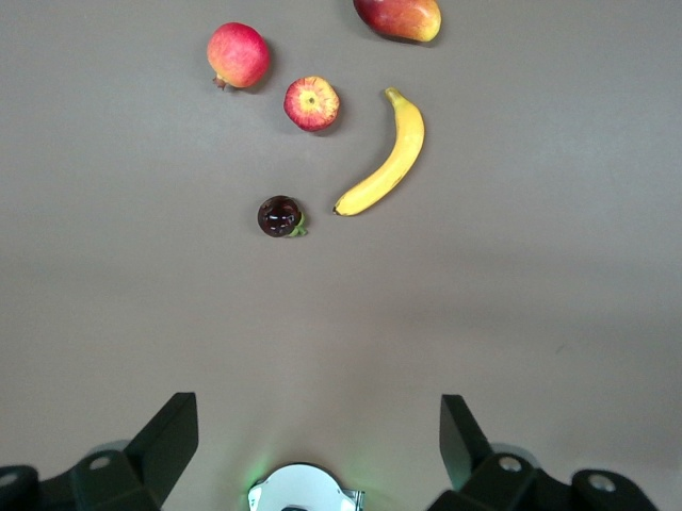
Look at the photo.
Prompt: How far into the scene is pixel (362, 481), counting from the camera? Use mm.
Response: 722

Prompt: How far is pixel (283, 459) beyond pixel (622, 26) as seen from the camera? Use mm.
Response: 165

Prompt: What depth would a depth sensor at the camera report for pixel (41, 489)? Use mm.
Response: 101

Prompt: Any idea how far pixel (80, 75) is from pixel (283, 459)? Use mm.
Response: 696

